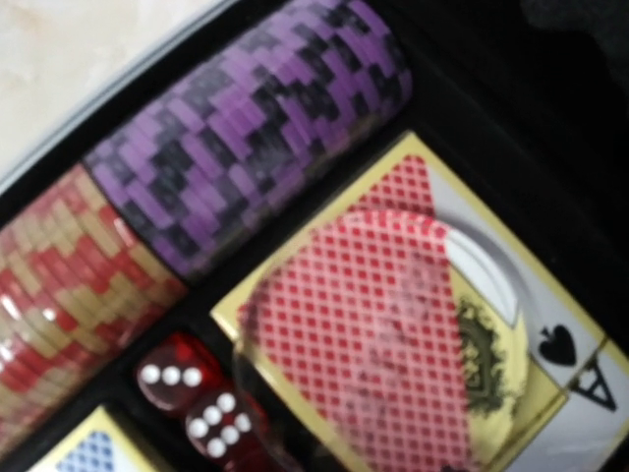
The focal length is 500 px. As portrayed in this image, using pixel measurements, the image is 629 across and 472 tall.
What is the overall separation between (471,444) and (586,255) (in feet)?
0.16

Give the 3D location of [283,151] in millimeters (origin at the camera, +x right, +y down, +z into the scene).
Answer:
(-5, -18, 103)

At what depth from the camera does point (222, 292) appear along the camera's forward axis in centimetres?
11.3

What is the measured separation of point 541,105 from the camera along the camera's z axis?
0.345 ft

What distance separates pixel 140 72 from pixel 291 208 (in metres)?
0.05

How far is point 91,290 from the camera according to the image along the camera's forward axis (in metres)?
0.09

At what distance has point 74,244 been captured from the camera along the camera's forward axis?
92 mm

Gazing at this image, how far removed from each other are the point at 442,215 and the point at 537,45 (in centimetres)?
4.5

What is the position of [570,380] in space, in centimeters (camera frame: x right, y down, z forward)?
(6.0, 3.3, 10.6)

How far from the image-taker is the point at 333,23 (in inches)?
4.13

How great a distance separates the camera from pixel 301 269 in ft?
0.35

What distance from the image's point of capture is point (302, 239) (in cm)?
10.9

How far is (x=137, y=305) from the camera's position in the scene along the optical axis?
10.0 cm

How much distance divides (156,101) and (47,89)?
70 mm
